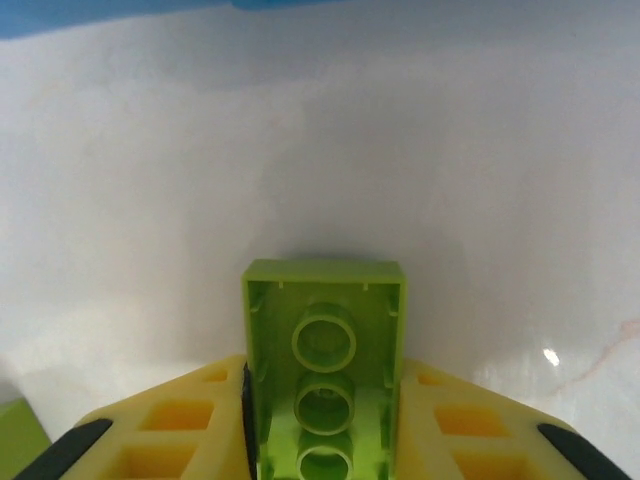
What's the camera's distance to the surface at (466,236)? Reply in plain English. Measured from the camera, the surface at (466,236) is 8.5 cm away.
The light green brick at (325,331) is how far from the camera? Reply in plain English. The depth of the light green brick at (325,331) is 8.1 cm.
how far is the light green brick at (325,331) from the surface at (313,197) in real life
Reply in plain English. The distance from the surface at (313,197) to the light green brick at (325,331) is 2.9 cm.
